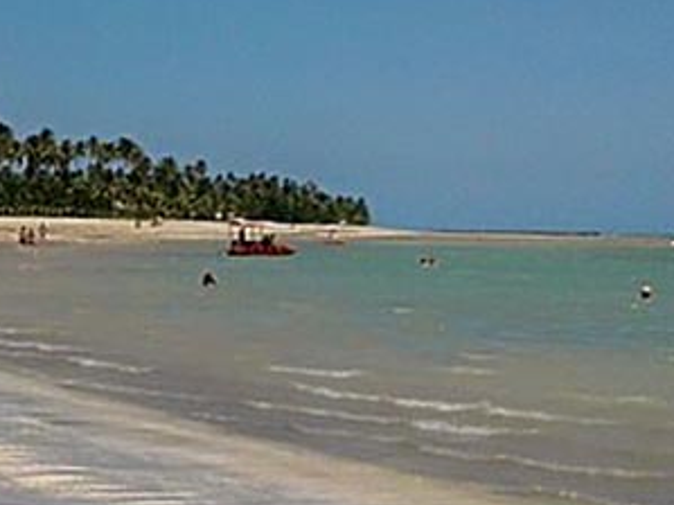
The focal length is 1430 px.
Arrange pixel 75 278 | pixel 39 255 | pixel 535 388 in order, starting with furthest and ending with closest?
pixel 39 255 > pixel 75 278 > pixel 535 388

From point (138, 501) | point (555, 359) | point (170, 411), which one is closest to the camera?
point (138, 501)

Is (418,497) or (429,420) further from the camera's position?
(429,420)

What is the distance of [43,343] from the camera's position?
20.7 m

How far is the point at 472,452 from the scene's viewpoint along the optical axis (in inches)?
465

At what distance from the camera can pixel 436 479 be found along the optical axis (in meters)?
10.3

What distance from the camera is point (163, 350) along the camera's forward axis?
20.6 meters

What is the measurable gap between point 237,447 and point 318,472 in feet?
4.01

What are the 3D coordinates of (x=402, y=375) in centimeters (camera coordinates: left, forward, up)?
(-81, 1825, -156)

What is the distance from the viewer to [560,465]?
11.4 meters

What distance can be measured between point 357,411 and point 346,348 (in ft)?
26.1

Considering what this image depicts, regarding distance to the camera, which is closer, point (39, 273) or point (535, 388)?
point (535, 388)

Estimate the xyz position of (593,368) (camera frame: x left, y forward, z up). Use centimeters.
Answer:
(-353, 2038, -162)

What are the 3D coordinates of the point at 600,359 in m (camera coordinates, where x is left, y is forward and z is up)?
(-3.91, 21.98, -1.62)

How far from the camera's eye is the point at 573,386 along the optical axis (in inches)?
699

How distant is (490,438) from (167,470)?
388cm

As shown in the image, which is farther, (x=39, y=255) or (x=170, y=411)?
(x=39, y=255)

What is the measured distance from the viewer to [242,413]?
44.8 feet

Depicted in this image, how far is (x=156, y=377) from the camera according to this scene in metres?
16.7

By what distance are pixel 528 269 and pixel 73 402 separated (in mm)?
66466

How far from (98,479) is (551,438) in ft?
16.7

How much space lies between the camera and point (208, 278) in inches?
1762

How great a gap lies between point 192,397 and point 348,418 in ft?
6.26
